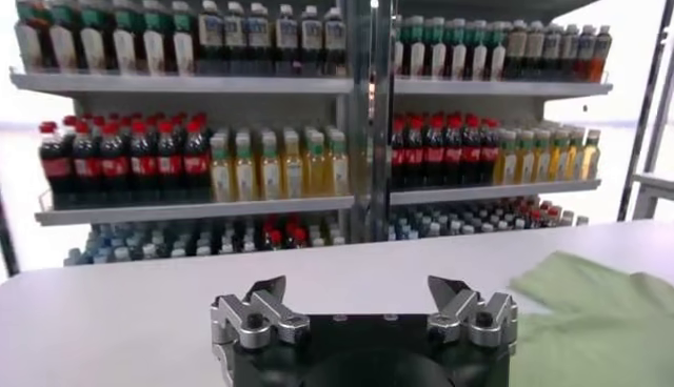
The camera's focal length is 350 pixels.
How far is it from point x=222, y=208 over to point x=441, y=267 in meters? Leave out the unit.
0.714
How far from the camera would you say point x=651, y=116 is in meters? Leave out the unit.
2.043
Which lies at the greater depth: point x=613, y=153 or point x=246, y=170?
point x=613, y=153
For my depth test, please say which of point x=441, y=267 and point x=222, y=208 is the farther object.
point x=222, y=208
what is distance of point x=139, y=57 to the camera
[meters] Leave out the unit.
0.949
